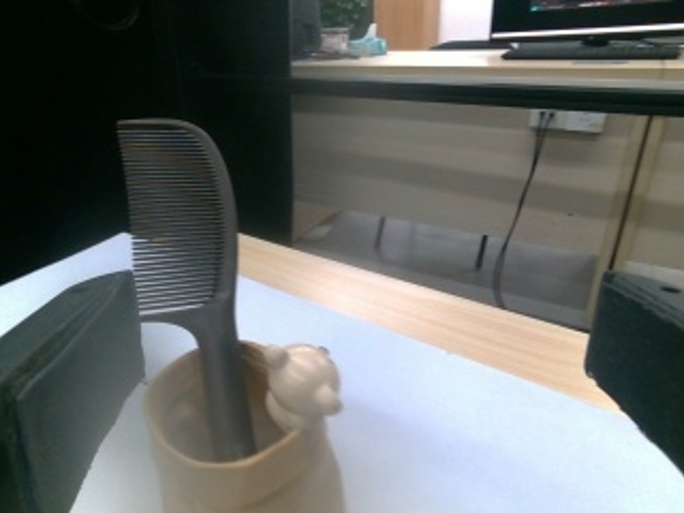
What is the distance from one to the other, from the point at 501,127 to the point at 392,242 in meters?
0.82

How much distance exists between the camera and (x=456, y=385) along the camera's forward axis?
298mm

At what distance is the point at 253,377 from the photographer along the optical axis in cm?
21.7

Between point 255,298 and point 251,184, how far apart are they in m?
0.97

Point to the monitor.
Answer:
(616, 16)

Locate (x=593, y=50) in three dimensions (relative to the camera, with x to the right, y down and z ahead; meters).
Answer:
(0.728, -0.600, 1.375)

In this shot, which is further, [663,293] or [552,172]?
[552,172]

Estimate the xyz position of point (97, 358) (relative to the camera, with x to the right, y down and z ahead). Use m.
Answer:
(-0.039, 0.016, 0.071)

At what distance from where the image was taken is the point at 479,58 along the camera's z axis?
1.39 meters

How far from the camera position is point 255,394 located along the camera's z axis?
211 mm

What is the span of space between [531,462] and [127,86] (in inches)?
41.68

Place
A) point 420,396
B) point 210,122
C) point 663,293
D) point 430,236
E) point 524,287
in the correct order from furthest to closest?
point 430,236 > point 524,287 > point 210,122 > point 420,396 > point 663,293

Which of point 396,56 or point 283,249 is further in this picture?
point 396,56

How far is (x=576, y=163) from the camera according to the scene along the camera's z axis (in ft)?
4.14

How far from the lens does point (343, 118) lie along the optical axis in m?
1.57

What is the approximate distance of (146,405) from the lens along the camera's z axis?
184 millimetres

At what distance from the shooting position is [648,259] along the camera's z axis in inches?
50.22

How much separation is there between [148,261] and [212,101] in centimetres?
113.0
